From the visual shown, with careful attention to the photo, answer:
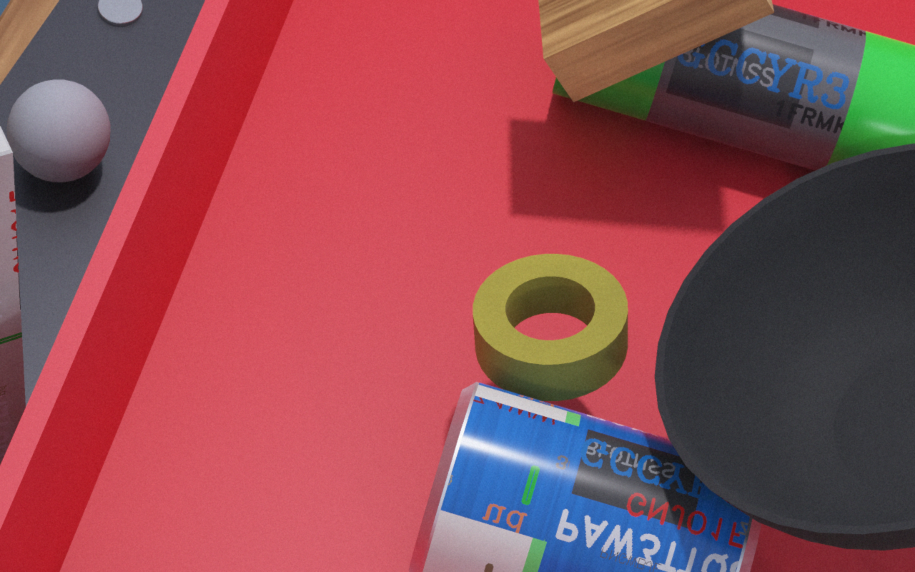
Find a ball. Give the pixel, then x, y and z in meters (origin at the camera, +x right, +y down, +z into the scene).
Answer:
(58,131), at (-0.151, -0.059, 0.844)

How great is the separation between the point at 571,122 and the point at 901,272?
0.594 feet

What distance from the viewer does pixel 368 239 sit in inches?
34.50

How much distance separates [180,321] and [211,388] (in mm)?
32

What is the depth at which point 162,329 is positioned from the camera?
2.758 feet

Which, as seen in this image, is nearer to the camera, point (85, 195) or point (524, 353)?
point (524, 353)

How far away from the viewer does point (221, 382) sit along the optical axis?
2.728 ft

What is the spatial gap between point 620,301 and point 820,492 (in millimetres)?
98

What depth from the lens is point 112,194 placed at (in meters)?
0.875

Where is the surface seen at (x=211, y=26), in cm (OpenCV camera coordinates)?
(-8.6, -9.1, 77.4)

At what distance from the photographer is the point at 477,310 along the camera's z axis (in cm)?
79.2

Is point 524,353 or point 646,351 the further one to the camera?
point 646,351

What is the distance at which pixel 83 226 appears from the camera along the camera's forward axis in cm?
86.5

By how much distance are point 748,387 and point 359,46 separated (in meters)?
0.246

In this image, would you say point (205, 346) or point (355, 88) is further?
point (355, 88)

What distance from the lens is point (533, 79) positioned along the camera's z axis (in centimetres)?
93.2

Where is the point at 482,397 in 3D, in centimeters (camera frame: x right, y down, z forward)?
(0.8, 3.8, 76.1)

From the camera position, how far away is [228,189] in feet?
2.889
